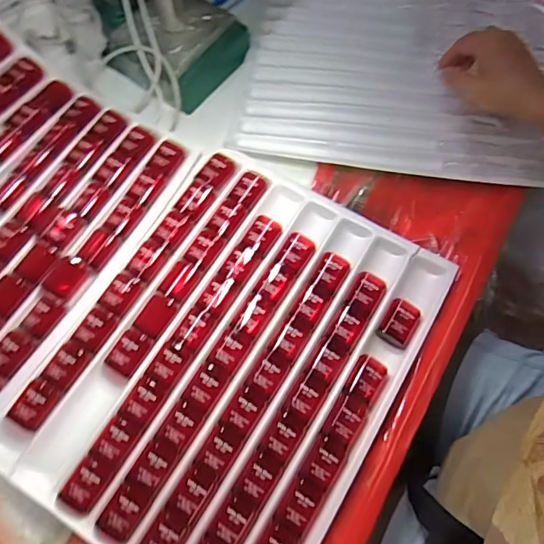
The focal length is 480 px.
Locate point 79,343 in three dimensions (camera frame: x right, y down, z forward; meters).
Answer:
(-0.184, 0.068, 0.453)

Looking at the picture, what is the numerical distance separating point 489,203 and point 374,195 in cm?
12.5

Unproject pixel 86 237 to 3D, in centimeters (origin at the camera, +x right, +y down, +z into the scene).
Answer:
(-19.7, -3.6, 50.4)

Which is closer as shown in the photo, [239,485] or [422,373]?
[239,485]

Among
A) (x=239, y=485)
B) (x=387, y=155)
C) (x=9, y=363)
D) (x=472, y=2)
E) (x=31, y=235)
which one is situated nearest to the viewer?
(x=239, y=485)

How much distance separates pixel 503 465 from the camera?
0.403 metres

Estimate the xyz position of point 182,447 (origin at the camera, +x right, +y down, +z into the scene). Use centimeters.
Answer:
(-7.9, 15.5, 41.4)

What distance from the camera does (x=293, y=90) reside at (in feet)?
1.963

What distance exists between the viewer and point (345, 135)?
563 mm

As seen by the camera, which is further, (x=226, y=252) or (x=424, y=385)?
(x=226, y=252)

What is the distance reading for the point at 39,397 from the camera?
433 millimetres

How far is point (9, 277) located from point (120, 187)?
14.9 centimetres

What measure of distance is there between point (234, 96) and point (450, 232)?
308 mm

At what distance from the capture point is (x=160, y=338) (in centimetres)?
45.8

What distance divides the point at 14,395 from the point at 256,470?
0.237 m

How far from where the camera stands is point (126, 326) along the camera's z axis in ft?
1.514

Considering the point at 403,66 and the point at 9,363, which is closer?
the point at 9,363

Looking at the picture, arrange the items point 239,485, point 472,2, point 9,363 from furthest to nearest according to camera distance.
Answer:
point 472,2
point 9,363
point 239,485

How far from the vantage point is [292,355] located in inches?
17.68

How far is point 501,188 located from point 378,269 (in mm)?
164

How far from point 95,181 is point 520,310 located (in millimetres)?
748

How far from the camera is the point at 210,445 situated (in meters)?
0.415

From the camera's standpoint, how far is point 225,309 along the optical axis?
1.542 ft
